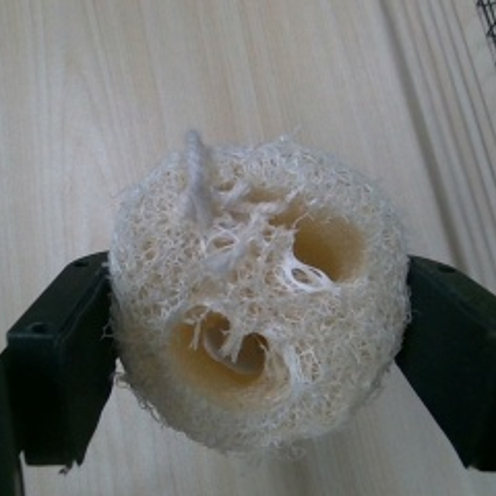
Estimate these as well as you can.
Please work out how wide the pale loofah sponge is. Answer in a sentence.
I'd estimate 5.0 centimeters.

